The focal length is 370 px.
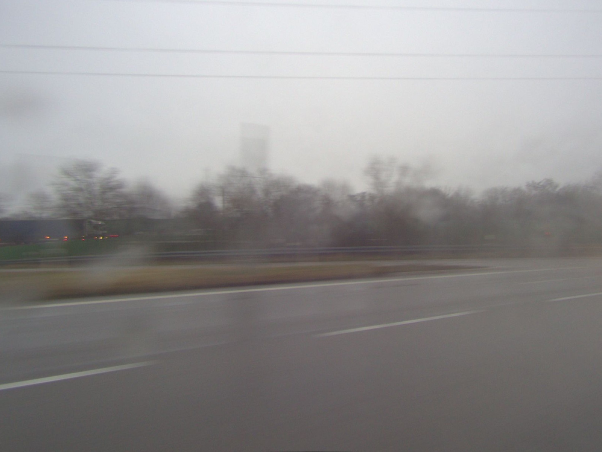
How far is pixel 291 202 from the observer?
26.9 metres

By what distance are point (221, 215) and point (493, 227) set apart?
18.2 metres

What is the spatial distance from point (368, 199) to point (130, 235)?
2466 centimetres

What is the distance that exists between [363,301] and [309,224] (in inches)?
716

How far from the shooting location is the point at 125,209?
29.5 metres

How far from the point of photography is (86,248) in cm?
2781

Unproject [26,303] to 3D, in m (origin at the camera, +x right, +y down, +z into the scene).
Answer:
(-5.41, 1.47, 7.52)

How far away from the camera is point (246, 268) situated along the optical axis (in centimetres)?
1230

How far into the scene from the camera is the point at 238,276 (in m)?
10.5

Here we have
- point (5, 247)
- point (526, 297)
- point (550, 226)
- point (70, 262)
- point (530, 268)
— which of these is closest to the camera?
point (526, 297)

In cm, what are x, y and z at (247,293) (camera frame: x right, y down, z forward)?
(-126, 155, 887)

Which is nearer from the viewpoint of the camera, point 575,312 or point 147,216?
point 575,312

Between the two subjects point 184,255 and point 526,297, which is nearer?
point 526,297

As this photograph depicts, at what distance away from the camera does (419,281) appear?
10.0 meters

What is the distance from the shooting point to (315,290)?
28.5 feet

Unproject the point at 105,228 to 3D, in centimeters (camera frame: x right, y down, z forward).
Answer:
(-1725, 19, 3343)

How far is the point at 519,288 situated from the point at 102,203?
105 ft

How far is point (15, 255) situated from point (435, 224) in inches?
1418

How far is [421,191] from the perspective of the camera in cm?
3868

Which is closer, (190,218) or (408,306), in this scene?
(408,306)

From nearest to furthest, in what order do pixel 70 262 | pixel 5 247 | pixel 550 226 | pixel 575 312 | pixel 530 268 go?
pixel 575 312 < pixel 530 268 < pixel 550 226 < pixel 70 262 < pixel 5 247

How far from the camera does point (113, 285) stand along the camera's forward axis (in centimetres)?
869

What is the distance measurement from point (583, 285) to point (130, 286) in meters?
11.8
